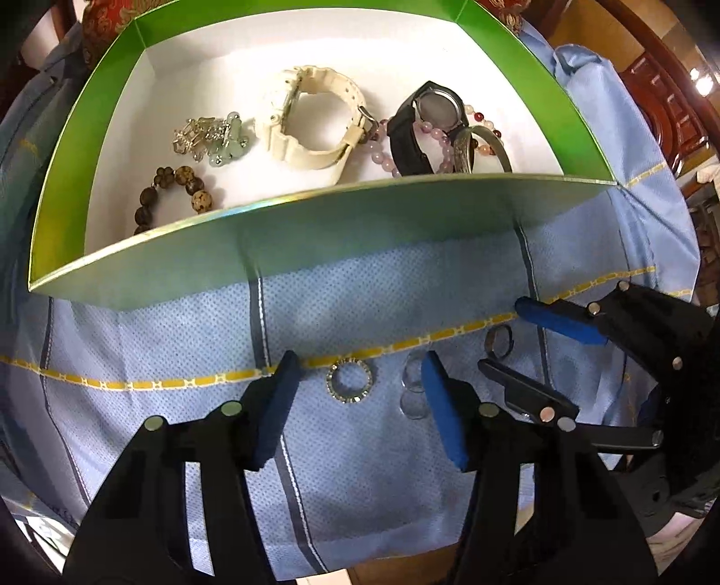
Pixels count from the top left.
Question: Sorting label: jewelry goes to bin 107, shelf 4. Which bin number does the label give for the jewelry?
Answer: Bin 107

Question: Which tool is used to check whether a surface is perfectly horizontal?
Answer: A spirit level

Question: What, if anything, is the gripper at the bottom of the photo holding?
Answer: It isn't holding anything; its fingers are open on either side of a sparkly ring.

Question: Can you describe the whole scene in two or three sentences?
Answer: An open green box with a white inside holds watches, beaded bracelets and other jewelry. It sits on a blue cloth with yellow and dark stripes, where a few rings are laid out. Black gripper fingers with blue pads reach in from the bottom and right.

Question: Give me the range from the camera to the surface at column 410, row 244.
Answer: about 13.7 cm

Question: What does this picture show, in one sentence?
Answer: It shows black and blue gripper fingers over rings on a blue striped cloth, in front of a green box of watches and bracelets.

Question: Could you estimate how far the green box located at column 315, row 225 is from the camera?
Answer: about 8.1 cm

